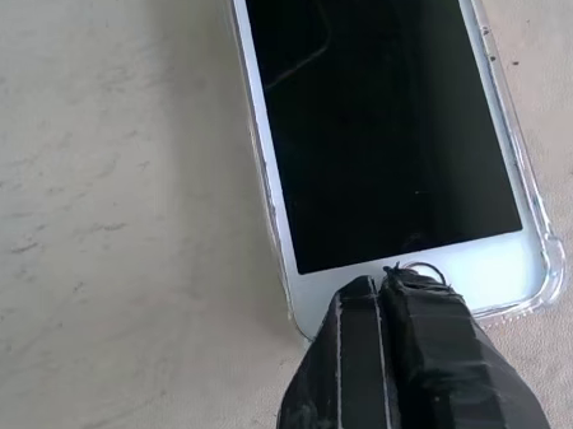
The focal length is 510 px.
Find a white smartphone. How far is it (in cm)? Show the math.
Location: (383, 139)
Edge pixels: (256, 149), (501, 101)
Span in the image = √((501 − 256)² + (149 − 101)²) = 250 px
Actual span ≈ 5.4 cm
Distance from the camera = focal length × actual span ÷ span in the image = 510 × 5.4 ÷ 250 = 11.0 cm
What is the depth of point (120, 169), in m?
0.121
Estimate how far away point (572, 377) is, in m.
0.102
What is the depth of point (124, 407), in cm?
11.2
